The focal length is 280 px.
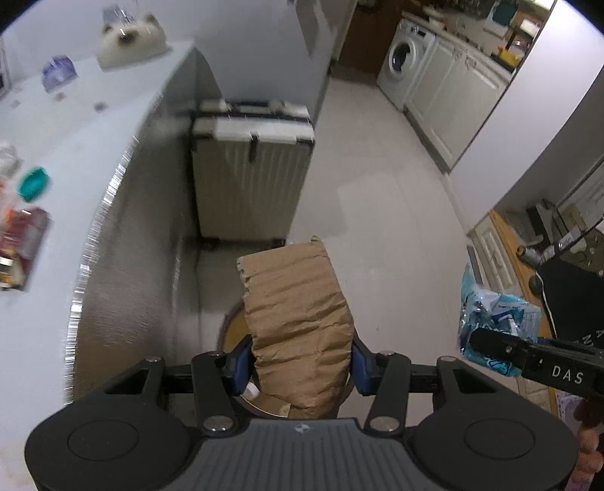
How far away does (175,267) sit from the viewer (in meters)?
0.632

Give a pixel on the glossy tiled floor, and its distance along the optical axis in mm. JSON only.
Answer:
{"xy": [378, 212], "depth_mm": 1384}

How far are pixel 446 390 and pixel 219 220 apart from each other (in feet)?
3.185

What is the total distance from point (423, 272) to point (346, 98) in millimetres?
1659

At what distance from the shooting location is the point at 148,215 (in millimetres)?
398

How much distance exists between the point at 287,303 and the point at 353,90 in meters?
2.659

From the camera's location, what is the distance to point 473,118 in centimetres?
129.3

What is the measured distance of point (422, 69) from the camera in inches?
64.16

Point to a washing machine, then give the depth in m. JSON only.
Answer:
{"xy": [406, 56], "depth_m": 1.741}

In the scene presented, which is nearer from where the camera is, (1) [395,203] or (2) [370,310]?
(2) [370,310]

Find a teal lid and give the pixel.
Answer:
(33, 183)

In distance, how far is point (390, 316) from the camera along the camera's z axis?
1.118 meters

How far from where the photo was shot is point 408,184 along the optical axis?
1.566m

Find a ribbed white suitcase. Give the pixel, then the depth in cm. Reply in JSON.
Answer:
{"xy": [251, 181], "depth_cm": 80.9}

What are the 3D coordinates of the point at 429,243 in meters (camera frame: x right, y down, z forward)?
(0.674, -0.169, 1.364)

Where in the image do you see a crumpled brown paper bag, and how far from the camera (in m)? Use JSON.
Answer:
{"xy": [298, 313], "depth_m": 0.125}

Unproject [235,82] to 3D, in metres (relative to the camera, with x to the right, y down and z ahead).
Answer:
(-0.200, -0.595, 0.702)

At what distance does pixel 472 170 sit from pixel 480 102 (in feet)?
1.489

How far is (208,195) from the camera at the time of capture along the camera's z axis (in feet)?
2.735

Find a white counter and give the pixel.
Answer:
(56, 151)

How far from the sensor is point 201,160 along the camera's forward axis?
2.313 feet

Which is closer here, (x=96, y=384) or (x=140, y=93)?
(x=96, y=384)

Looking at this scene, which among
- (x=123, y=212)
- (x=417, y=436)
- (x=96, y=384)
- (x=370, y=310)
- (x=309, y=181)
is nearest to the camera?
(x=417, y=436)
